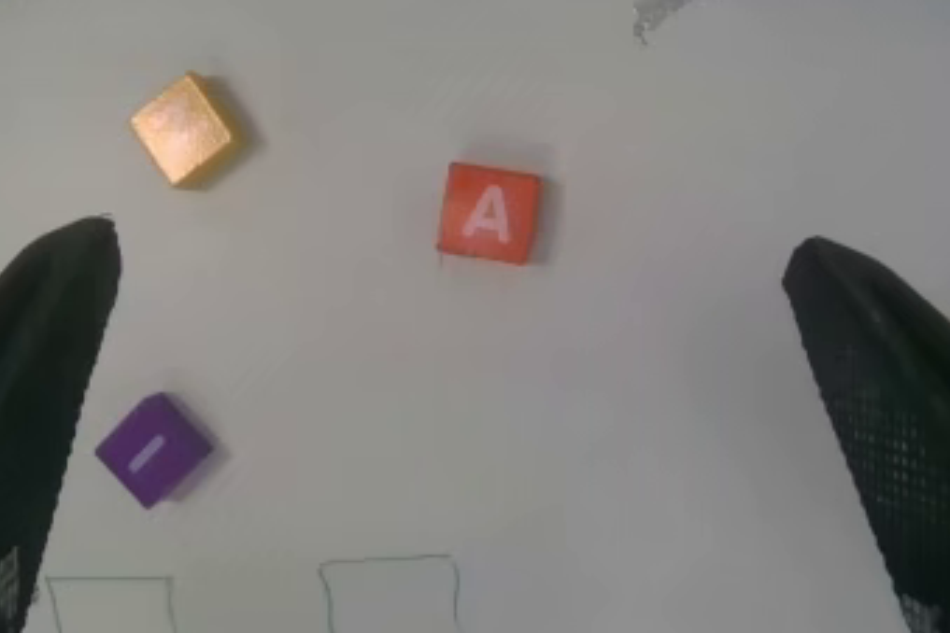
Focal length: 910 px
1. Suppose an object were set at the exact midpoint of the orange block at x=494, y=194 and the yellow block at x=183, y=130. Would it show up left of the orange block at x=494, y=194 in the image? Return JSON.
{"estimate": "yes"}
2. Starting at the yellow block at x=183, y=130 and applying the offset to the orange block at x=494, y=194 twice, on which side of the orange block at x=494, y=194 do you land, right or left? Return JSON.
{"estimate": "right"}
